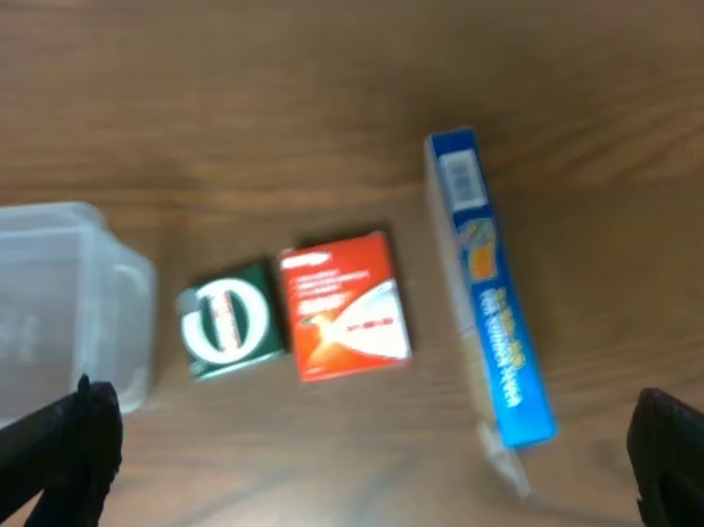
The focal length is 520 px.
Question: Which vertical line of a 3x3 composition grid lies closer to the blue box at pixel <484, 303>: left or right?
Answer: right

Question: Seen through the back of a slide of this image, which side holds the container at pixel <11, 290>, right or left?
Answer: right

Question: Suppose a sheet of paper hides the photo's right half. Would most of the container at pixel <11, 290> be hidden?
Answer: no

